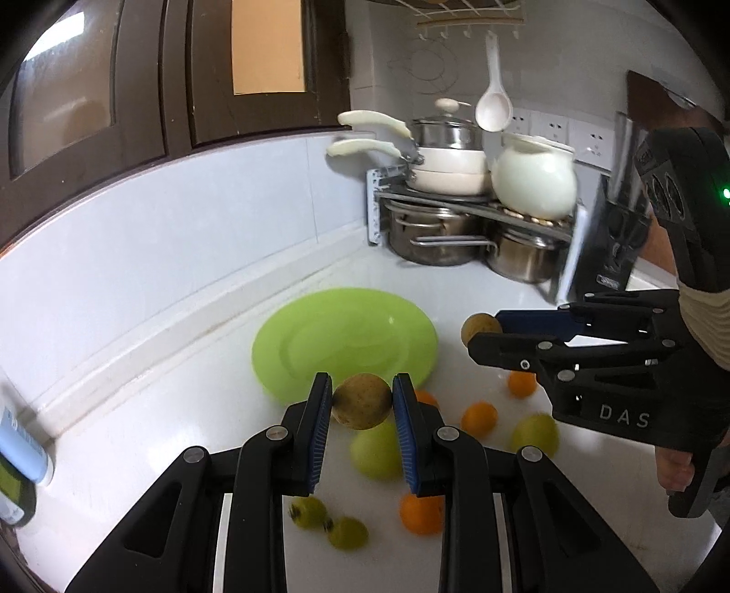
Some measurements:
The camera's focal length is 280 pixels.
(1) The brown fruit near (x=361, y=404) to the spot at (x=384, y=346), how far?
Solution: 21.9 centimetres
(2) The spot at (x=447, y=484) to the spot at (x=454, y=406), how far?
Solution: 21.8 centimetres
(3) The spot at (x=247, y=450) to the spot at (x=546, y=296), how far?
Solution: 50.5 centimetres
(4) The spot at (x=357, y=371) to the spot at (x=409, y=220), how far?
Solution: 29.9 centimetres
